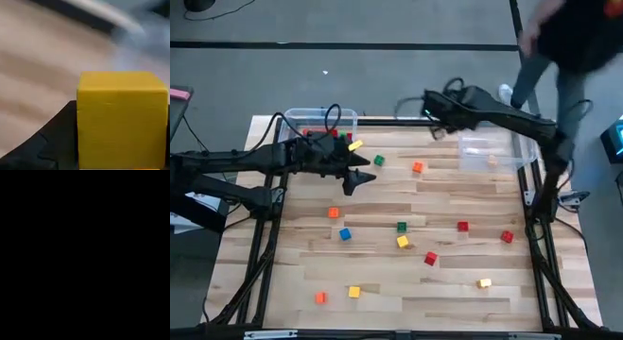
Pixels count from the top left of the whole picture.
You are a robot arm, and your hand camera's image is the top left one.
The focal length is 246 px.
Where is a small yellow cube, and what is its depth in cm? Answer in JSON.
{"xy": [122, 130], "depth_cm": 8.3}
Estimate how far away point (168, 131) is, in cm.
8.4
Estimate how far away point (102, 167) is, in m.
0.086
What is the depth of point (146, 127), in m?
0.083
